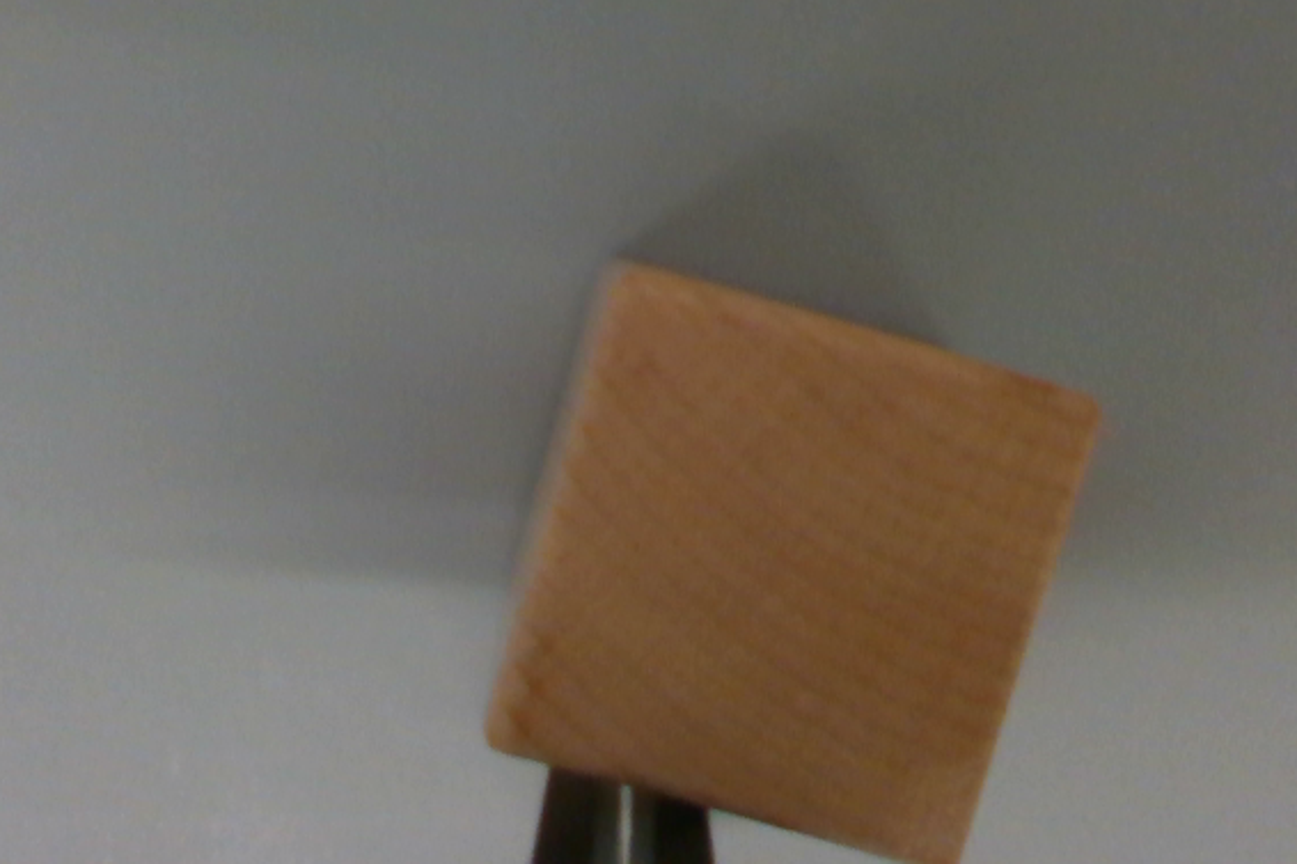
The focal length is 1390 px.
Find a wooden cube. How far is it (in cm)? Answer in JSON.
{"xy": [800, 521], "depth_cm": 12.4}
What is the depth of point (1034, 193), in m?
0.162
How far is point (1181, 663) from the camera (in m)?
0.167
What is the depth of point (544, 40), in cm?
15.7
